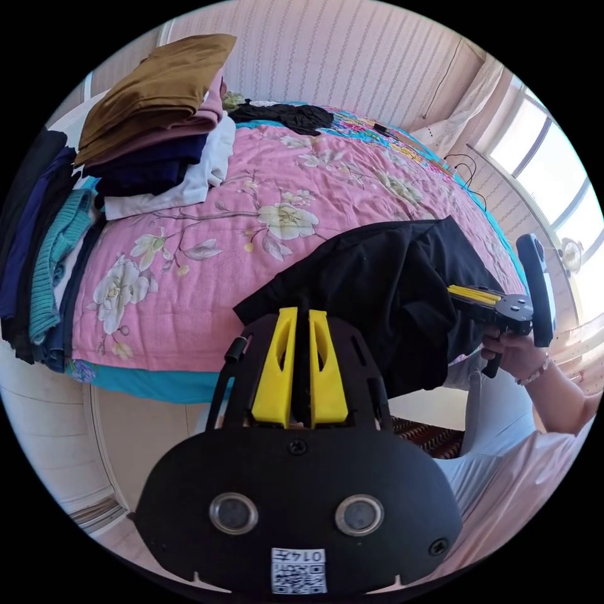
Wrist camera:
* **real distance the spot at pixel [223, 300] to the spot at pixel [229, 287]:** 2.0 centimeters
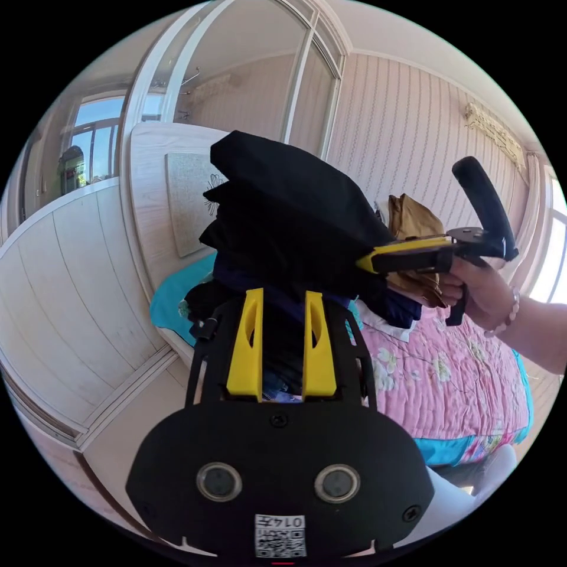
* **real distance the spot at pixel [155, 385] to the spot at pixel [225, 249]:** 110.1 centimeters
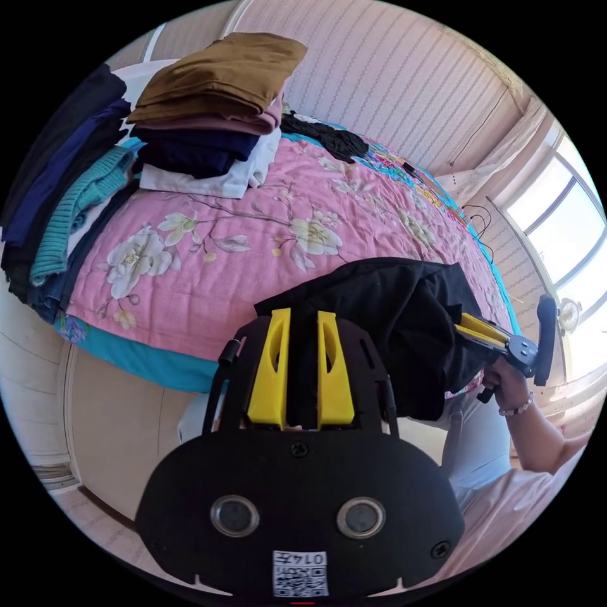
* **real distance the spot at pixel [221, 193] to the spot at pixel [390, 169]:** 109.1 centimeters
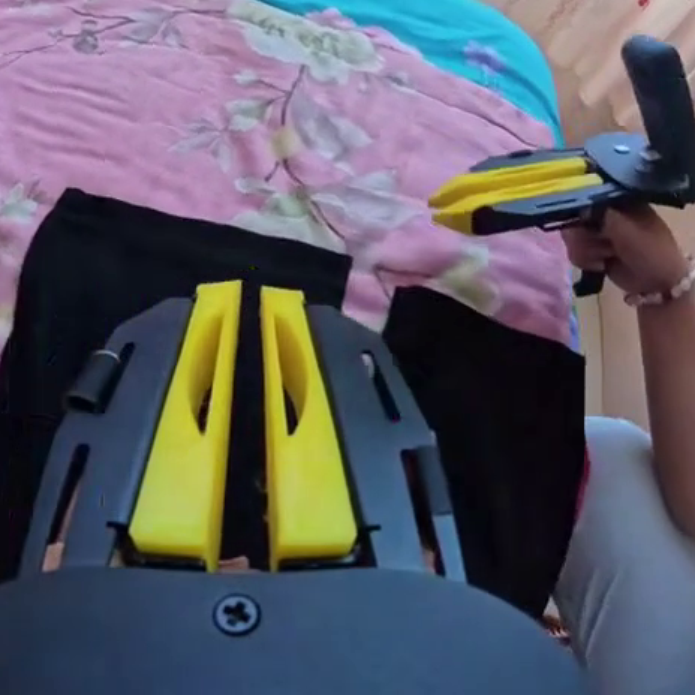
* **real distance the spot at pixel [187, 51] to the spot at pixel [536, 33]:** 135.3 centimeters
